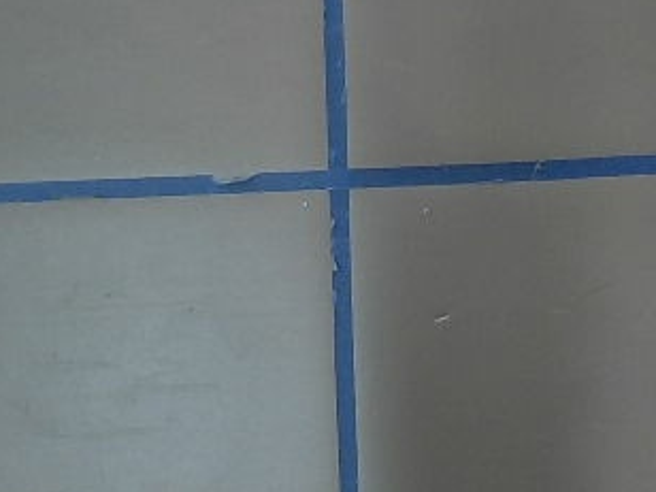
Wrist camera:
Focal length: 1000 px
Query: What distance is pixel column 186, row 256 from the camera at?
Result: 50.5 cm
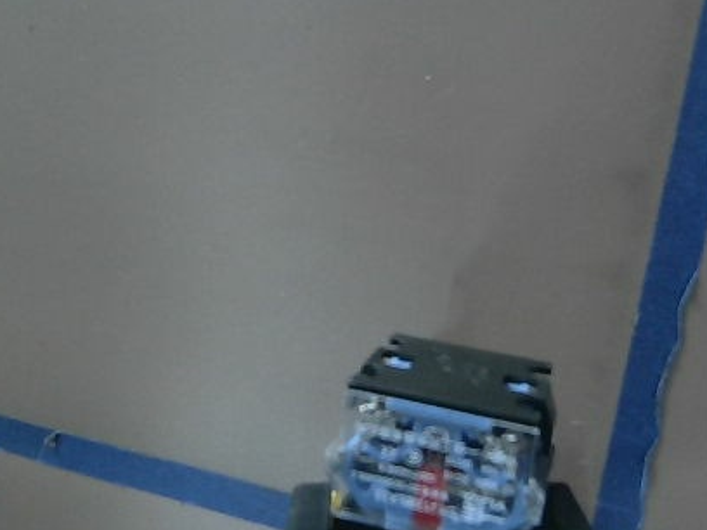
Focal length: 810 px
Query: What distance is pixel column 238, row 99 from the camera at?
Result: 18.3 cm
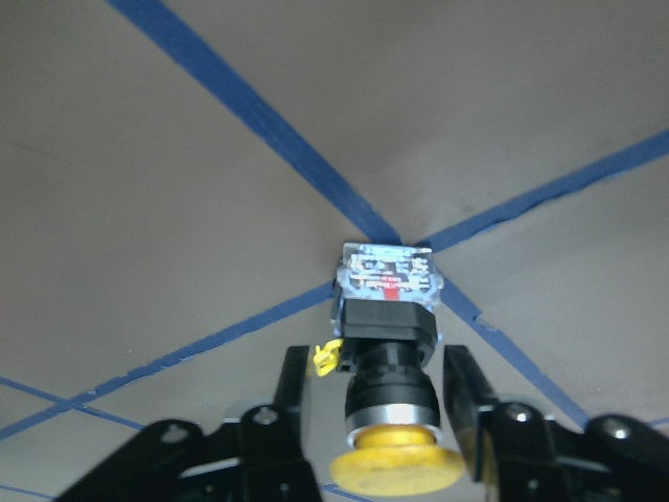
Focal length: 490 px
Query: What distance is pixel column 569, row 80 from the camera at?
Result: 12.5 cm
